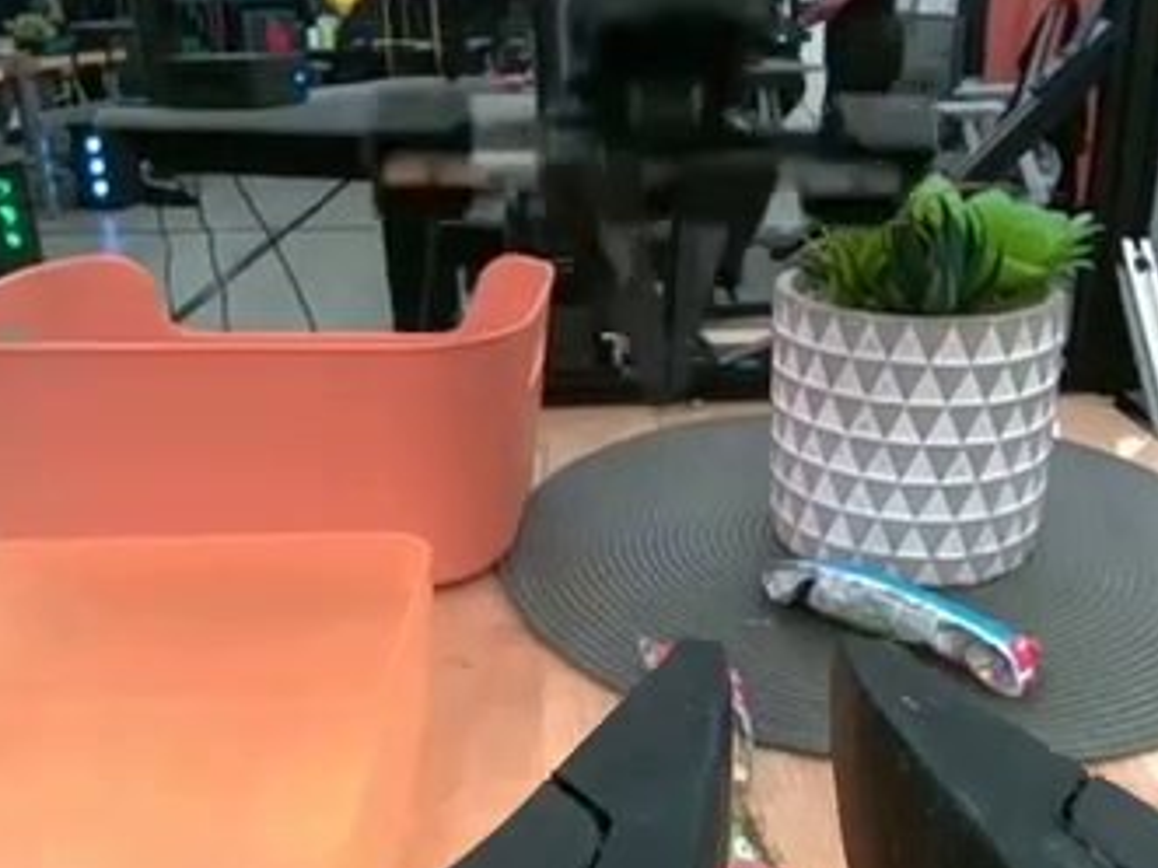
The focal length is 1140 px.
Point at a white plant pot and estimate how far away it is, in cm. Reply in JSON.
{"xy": [918, 400], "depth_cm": 48.6}
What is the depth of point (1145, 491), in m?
0.61
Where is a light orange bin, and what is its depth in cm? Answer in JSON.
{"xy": [134, 425], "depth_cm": 46.8}
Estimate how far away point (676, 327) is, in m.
0.35
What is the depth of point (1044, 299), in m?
0.51
